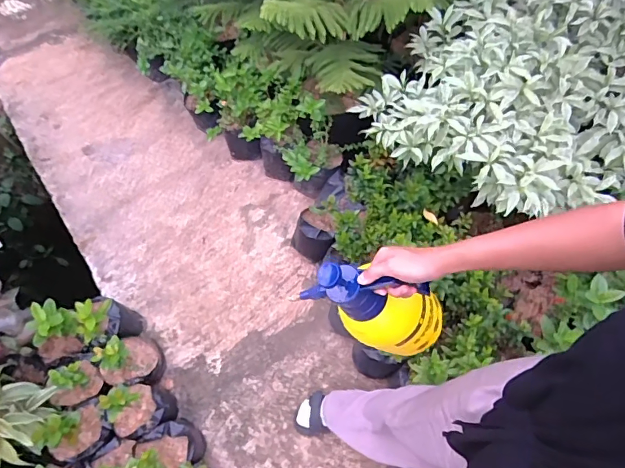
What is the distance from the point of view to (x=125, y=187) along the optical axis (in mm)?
1651

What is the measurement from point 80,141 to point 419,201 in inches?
55.25

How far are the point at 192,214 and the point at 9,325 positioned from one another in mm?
628

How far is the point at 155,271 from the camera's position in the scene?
1.420 meters

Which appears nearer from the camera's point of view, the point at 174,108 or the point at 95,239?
the point at 95,239

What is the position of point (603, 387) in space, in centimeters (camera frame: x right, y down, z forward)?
(16.7, 8.8, 25.5)

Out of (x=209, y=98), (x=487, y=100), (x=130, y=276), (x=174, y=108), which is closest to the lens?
(x=487, y=100)

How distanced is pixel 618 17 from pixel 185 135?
4.721 ft

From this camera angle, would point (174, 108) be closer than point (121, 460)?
No

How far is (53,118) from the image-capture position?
193.7 cm

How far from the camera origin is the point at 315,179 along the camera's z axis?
4.802 ft

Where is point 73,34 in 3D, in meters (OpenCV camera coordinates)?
(-1.246, -1.039, 2.313)

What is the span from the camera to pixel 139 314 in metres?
1.316

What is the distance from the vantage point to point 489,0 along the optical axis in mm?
1160

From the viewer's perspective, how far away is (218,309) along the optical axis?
1330 mm

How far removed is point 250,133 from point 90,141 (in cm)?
78.9

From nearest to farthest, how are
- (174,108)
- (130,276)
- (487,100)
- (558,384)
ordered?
(558,384) < (487,100) < (130,276) < (174,108)

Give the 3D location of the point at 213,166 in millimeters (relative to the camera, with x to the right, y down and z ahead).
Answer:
(-375, -257, 1676)

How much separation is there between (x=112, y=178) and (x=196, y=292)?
653 millimetres

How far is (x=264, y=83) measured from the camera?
4.838ft

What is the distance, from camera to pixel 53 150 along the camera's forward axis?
179.5 cm

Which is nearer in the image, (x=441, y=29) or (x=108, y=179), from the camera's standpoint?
(x=441, y=29)

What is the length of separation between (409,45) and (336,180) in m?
0.455
